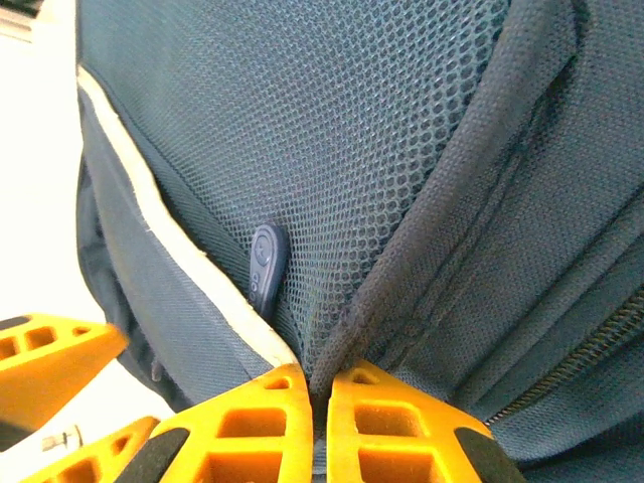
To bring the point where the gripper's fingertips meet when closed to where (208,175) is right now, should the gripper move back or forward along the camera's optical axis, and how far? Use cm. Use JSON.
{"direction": "forward", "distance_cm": 2.7}

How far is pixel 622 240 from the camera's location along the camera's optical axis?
79mm

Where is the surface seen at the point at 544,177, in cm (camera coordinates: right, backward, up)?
(4.6, -8.0, 1.3)

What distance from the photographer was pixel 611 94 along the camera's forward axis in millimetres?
72

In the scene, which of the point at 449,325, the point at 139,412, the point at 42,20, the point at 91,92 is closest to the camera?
the point at 449,325

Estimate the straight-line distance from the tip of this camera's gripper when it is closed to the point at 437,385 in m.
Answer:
0.033

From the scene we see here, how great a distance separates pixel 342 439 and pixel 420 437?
1.3cm

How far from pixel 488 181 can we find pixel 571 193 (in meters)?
0.018

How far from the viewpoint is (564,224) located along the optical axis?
8.3 centimetres

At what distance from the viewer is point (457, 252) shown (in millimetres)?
86

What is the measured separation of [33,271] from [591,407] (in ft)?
2.338

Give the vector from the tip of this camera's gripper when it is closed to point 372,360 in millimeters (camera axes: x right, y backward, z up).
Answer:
(12, 0, 5)

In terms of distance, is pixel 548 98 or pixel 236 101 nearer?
pixel 548 98

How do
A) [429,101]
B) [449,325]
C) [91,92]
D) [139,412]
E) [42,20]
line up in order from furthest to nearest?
[42,20] → [139,412] → [91,92] → [449,325] → [429,101]

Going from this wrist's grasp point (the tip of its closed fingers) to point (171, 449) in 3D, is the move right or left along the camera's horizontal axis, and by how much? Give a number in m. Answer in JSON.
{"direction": "left", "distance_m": 0.023}

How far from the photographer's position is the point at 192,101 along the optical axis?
12.3 cm

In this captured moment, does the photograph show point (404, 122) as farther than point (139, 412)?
No

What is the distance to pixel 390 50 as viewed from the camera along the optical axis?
0.245ft

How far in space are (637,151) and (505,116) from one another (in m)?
0.031

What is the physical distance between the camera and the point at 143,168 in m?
0.147

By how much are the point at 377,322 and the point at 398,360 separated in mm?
23

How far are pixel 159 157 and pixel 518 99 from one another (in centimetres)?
11.9

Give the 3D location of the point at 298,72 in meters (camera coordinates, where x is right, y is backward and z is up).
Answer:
(-0.005, -0.092, 0.039)

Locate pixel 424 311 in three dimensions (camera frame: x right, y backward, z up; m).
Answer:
(0.025, -0.093, -0.017)

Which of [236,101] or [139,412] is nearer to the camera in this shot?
[236,101]

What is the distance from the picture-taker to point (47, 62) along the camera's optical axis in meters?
0.533

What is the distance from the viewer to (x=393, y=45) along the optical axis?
2.92 inches
